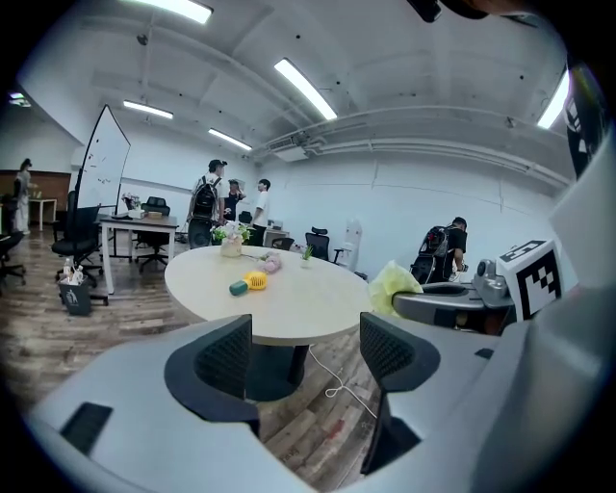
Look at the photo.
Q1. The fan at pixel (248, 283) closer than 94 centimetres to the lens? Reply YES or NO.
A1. YES

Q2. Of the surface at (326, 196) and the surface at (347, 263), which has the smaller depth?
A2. the surface at (347, 263)

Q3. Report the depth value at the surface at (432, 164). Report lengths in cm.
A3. 217 centimetres

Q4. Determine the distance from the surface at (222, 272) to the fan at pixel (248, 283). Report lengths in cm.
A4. 16 centimetres

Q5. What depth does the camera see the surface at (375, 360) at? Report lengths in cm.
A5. 6 centimetres

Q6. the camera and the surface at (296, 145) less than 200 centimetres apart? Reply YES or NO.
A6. NO

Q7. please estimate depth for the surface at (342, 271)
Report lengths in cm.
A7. 93 centimetres

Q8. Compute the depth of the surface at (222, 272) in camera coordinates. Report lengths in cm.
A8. 54 centimetres

